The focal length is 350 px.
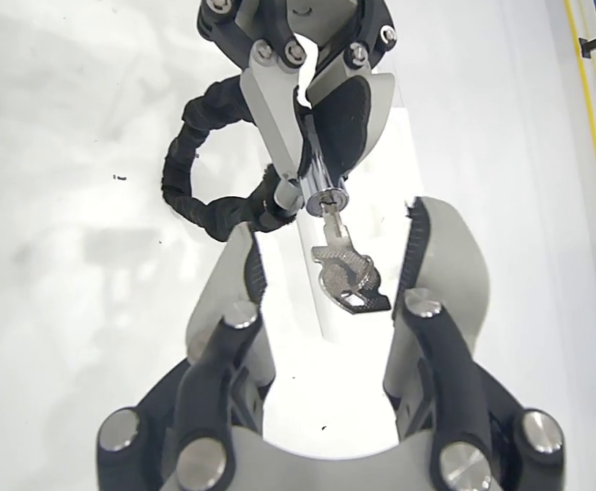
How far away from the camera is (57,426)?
0.370m

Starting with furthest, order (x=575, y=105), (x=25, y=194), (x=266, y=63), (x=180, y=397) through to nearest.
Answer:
(x=575, y=105) > (x=25, y=194) > (x=266, y=63) > (x=180, y=397)

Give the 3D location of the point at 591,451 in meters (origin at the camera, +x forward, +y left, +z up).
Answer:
(2.022, -1.903, -1.373)

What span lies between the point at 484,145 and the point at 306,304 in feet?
4.865

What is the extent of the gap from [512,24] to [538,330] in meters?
1.691

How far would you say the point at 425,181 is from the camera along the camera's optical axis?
53.68 inches

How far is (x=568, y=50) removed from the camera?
6.453 feet

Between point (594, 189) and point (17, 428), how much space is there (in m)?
2.936

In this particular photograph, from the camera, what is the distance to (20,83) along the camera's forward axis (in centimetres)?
35.1

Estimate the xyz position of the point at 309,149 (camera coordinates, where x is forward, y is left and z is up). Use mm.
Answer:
(158, -4, 43)

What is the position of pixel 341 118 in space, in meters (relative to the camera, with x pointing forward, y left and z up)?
(0.153, -0.018, 0.057)

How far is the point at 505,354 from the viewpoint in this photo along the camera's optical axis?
1.603 metres

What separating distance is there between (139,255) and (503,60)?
1990mm

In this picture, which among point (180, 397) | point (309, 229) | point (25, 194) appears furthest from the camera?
point (309, 229)

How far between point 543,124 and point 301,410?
2148 millimetres

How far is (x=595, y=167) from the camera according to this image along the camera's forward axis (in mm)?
2114

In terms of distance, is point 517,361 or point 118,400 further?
point 517,361

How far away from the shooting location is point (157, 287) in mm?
408

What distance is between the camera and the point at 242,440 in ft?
0.220

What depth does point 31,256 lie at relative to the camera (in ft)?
1.182

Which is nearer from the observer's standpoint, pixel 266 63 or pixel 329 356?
pixel 266 63

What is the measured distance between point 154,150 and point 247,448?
1.298 feet

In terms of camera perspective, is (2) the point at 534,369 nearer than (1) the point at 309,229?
No
